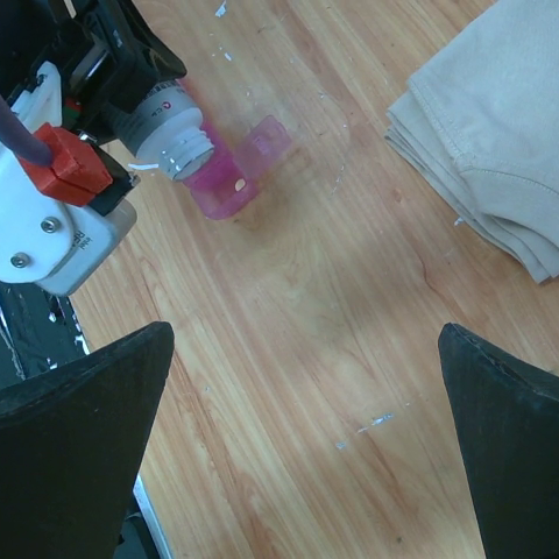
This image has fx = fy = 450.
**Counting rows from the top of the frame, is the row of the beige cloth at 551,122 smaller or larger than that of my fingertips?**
smaller

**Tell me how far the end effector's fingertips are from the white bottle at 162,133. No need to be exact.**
approximately 18 centimetres

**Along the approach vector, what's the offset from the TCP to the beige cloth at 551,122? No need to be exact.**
approximately 15 centimetres

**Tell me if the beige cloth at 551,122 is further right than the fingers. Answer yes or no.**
yes

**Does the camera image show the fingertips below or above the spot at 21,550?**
above

